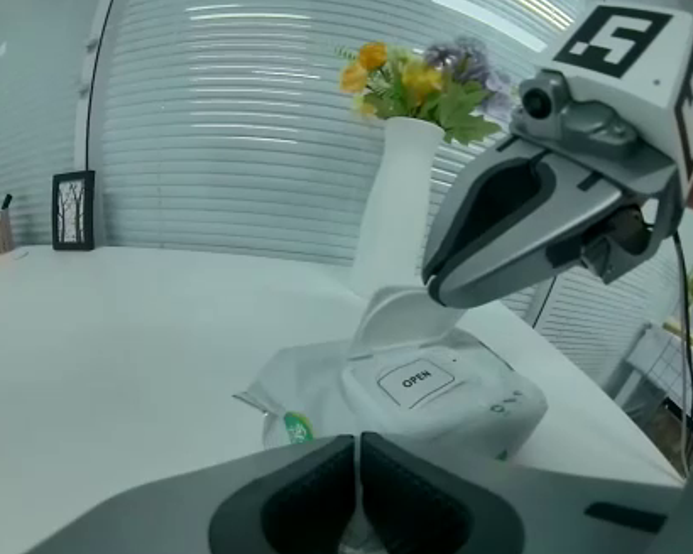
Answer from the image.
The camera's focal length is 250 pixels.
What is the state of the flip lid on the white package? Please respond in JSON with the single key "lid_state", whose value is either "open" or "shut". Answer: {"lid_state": "open"}
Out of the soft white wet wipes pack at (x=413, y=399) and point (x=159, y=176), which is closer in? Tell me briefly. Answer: The soft white wet wipes pack at (x=413, y=399), it seems.
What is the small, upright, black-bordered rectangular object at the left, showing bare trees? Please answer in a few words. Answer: A framed picture
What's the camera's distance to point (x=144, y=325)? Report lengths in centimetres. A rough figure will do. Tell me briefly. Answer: Somewhere near 22 centimeters.
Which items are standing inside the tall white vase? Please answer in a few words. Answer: Orange, yellow and purple flowers
